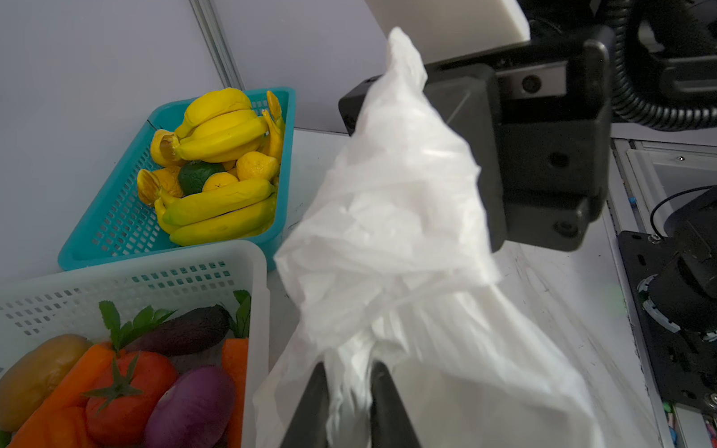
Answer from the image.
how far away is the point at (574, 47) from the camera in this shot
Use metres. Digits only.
0.089
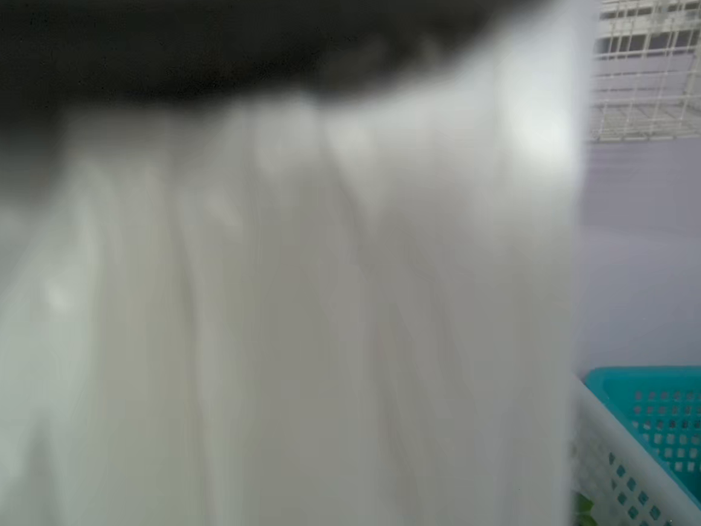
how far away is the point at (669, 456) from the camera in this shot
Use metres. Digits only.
0.445
